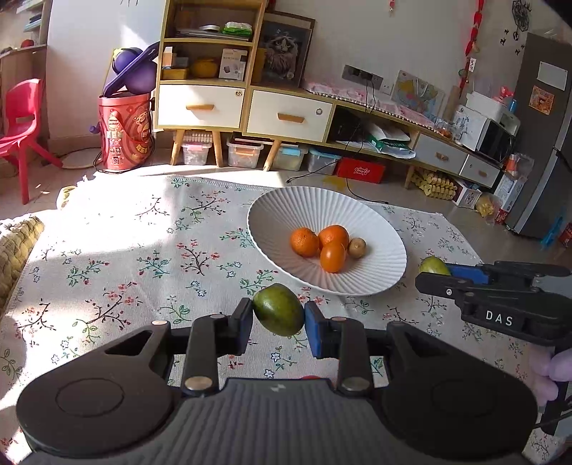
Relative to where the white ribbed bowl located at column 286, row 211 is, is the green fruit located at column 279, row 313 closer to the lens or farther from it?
closer
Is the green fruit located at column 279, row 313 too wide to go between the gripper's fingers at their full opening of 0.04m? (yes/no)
no
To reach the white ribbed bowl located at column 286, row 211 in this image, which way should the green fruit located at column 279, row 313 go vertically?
up
